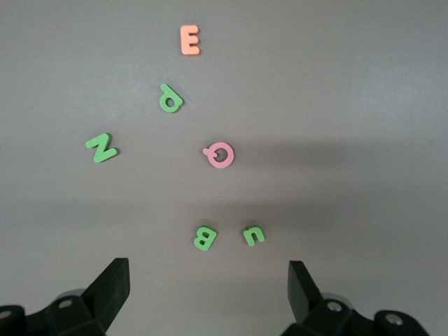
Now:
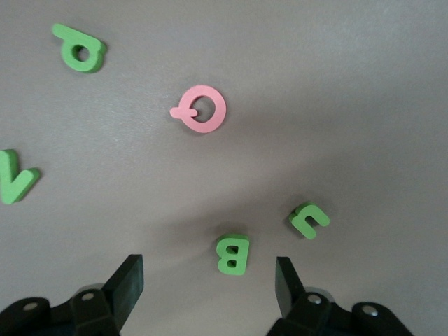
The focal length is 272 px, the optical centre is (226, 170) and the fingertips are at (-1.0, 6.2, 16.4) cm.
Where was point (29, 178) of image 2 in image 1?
[113, 153]
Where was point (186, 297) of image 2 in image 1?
[168, 251]
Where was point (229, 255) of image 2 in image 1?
[202, 237]
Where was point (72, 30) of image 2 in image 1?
[170, 89]
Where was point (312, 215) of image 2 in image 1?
[256, 233]
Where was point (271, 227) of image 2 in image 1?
[231, 231]
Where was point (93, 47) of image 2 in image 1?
[177, 102]
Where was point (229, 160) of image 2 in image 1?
[223, 186]
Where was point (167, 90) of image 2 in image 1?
[205, 137]
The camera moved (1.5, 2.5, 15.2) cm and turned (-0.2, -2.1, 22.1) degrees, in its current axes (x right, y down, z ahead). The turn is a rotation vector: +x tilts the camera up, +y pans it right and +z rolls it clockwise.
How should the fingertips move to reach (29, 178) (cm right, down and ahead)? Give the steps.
Same point in image 1: (113, 153)
Lens distortion: small
Corrected for the turn = (113, 153) rotated by (0.2, 2.1, -22.1) degrees = (126, 194)
Shift in x = 126 - 29 = 97 px
Pixels from centre = 126 - 226 = -100 px
Depth = (focal length · move right - pixels from centre · move ahead) / shift = (272 · 1.5 - (-100) · 15.2) / 97 = (408 - (-1520)) / 97 = 1928 / 97 = 19.9 cm
Right of the camera = (x - centre x) · depth / focal length = (29 - 226) · 19.9 / 272 = -14.4 cm
Down from the camera = (y - centre y) · depth / focal length = (178 - 170) · 19.9 / 272 = 0.6 cm
Offset = (right, down, depth) - fingertips = (-14.4, 0.6, 19.9) - (-1.0, 6.2, 16.4) = (-13.4, -5.6, 3.5) cm
Between the fingers? no
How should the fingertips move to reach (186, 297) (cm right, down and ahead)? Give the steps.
Same point in image 1: (168, 251)
Lens distortion: small
Corrected for the turn = (168, 251) rotated by (0.2, 2.1, -22.1) degrees = (212, 263)
Shift in y = 263 - 297 = -34 px
Pixels from centre = 263 - 170 = 93 px
Depth = (focal length · move down - pixels from centre · move ahead) / shift = (272 · 2.5 - 93 · 15.2) / (-34) = (680 - 1413.6) / (-34) = -733.6 / (-34) = 21.6 cm
Right of the camera = (x - centre x) · depth / focal length = (186 - 226) · 21.6 / 272 = -3.2 cm
Down from the camera = (y - centre y) · depth / focal length = (297 - 170) · 21.6 / 272 = 10.1 cm
Offset = (right, down, depth) - fingertips = (-3.2, 10.1, 21.6) - (-1.0, 6.2, 16.4) = (-2.2, 3.9, 5.2) cm
Between the fingers? no
